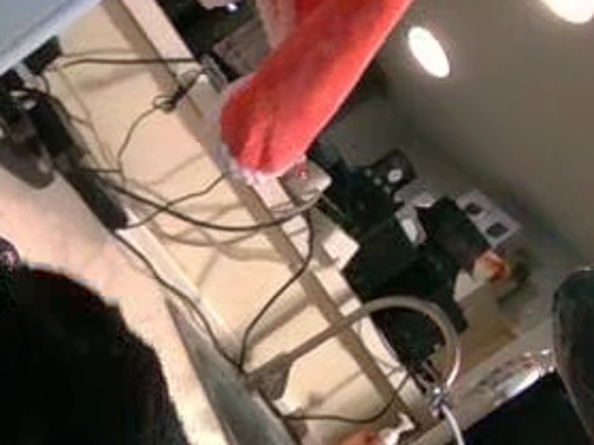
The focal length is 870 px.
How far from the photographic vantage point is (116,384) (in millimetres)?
81

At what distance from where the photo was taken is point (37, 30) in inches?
12.72

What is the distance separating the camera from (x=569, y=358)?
103mm

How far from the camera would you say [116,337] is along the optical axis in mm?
89

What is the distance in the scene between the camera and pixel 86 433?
7.6 cm

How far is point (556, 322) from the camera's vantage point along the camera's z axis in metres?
0.11
